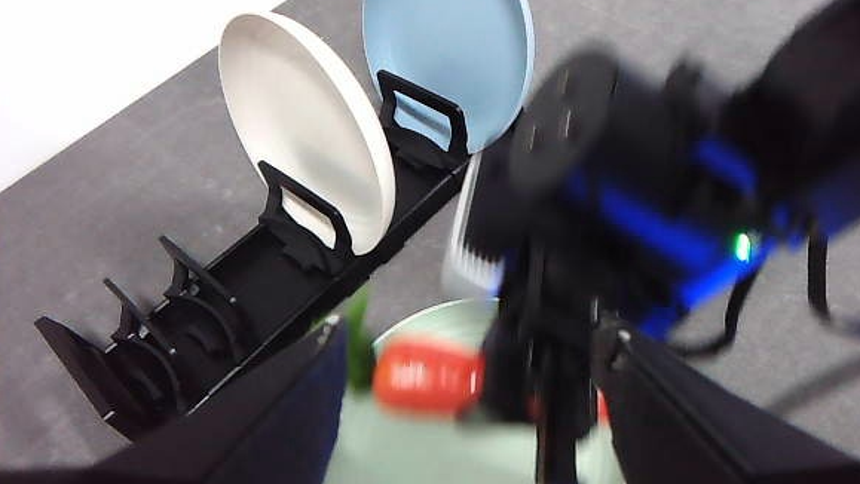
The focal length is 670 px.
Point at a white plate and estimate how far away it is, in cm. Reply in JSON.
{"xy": [306, 128], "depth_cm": 55.3}
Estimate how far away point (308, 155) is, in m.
0.569
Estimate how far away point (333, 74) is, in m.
0.440
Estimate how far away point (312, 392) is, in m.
0.108
